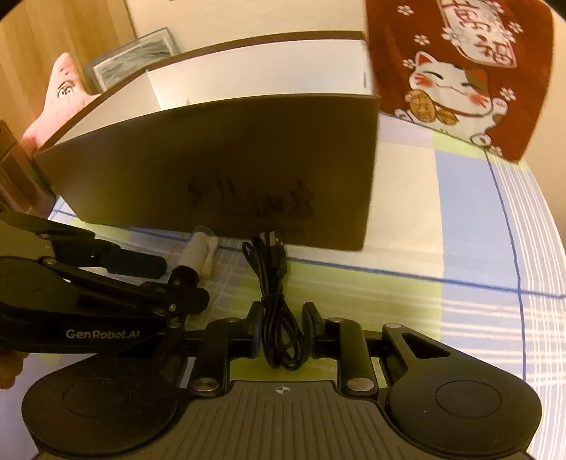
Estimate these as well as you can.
- From where the camera is, is the spot at pixel 484,120 the more distant one compared to the spot at pixel 281,376? (yes/no)
= Yes
- Could you estimate how far the spot at pixel 456,267 is from the camera, in inches? Leave out the unit.
= 6.7
- how far is it the red lucky-cat cloth at 456,71 to the spot at pixel 436,148
Give it in inches. Leave out the unit.
= 4.1
- What depth would a depth sensor at the camera report for the red lucky-cat cloth at 456,71, in inches? Leave out the unit.
= 8.0
